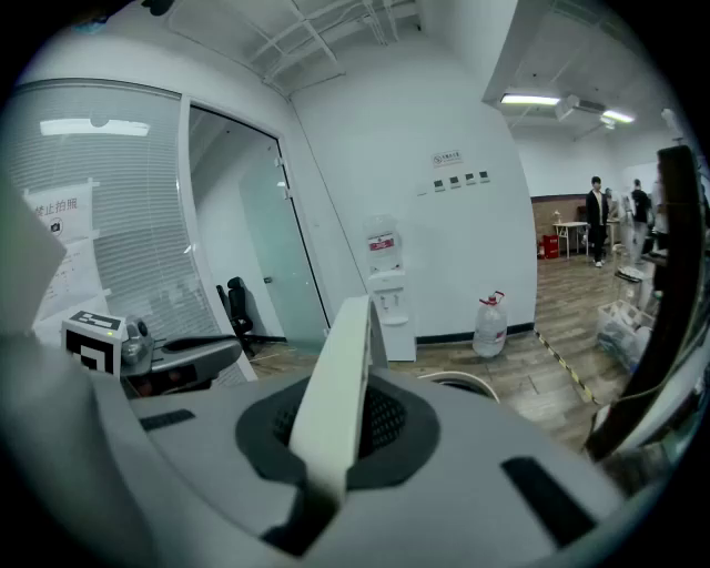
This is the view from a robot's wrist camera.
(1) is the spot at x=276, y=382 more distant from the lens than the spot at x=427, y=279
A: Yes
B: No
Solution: B
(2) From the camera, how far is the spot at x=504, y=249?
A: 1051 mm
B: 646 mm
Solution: A
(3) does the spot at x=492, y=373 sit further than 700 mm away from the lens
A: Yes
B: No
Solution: A
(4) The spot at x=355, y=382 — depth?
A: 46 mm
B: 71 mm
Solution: B
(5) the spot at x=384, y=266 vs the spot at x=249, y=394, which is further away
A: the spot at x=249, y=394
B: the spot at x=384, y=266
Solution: B
